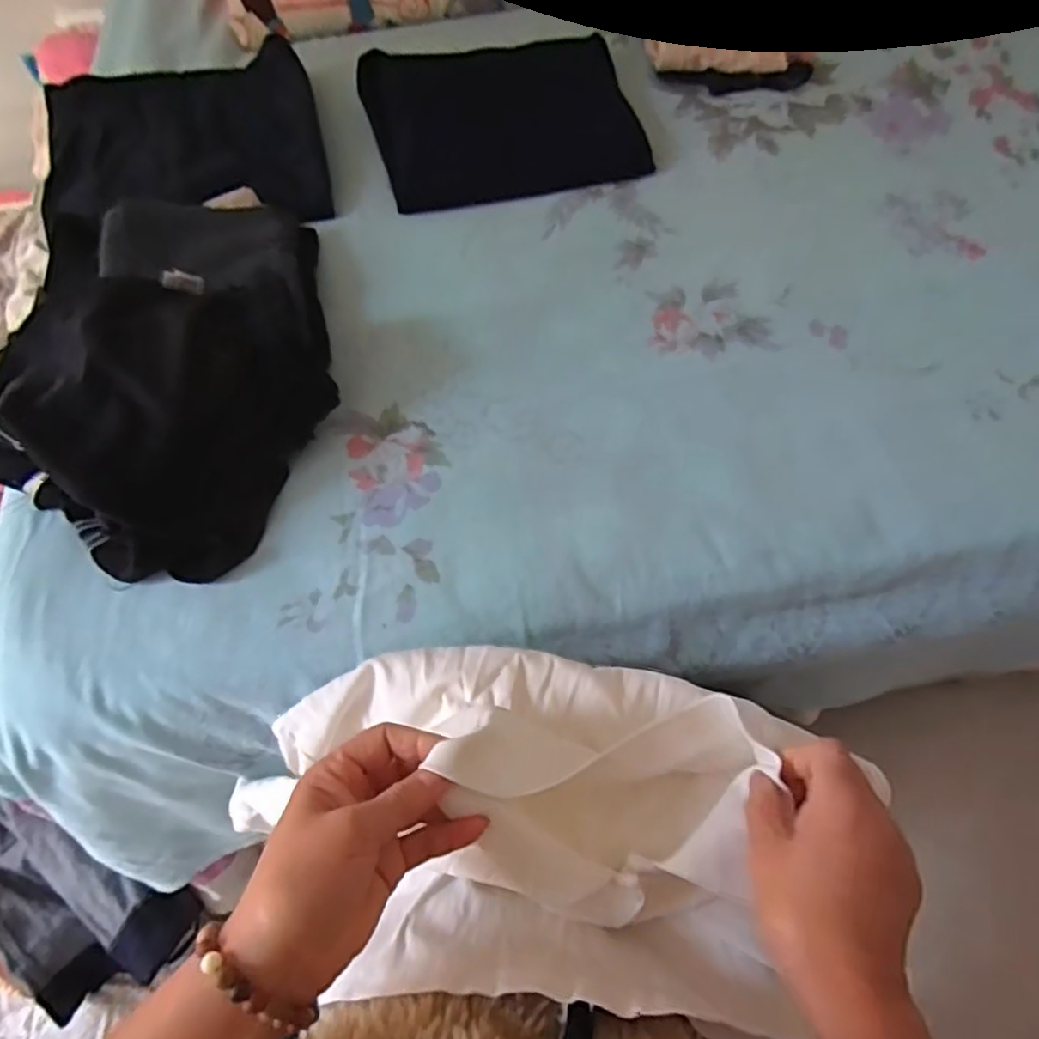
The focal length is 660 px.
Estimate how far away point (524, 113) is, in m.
0.741
